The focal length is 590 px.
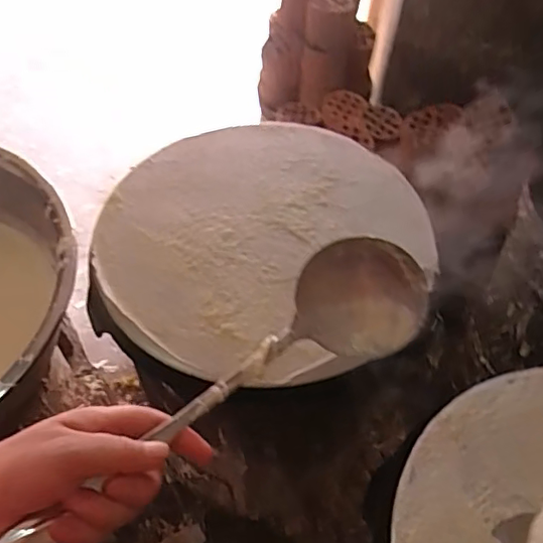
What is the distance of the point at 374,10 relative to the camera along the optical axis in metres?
2.039

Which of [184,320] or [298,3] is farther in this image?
[298,3]

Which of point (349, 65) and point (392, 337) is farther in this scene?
point (349, 65)

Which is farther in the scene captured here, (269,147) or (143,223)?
(269,147)

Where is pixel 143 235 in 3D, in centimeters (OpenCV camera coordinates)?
(-14.7, -4.0, 68.0)

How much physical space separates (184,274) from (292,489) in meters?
0.421

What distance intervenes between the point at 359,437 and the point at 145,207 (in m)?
0.411

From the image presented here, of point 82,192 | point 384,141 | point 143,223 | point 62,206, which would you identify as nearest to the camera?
point 143,223

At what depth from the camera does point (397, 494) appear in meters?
0.505

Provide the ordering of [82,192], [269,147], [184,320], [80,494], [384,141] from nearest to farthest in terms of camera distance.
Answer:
[80,494], [184,320], [269,147], [384,141], [82,192]

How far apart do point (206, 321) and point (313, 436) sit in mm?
244

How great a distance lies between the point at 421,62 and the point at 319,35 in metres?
0.268

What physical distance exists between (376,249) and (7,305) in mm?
740

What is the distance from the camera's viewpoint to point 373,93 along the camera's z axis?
166.5 cm

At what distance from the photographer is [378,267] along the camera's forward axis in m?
0.438

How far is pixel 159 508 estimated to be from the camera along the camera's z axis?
4.307 ft

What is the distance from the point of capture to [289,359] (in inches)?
22.60

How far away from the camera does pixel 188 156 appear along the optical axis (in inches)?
30.21

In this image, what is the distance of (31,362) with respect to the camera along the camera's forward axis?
0.722 metres

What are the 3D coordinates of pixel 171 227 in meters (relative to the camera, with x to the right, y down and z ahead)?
(-0.114, -0.049, 0.681)

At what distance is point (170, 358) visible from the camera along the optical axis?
0.590 metres

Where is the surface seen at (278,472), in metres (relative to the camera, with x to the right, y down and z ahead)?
(0.010, 0.290, 0.825)

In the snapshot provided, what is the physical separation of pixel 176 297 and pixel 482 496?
0.353 m
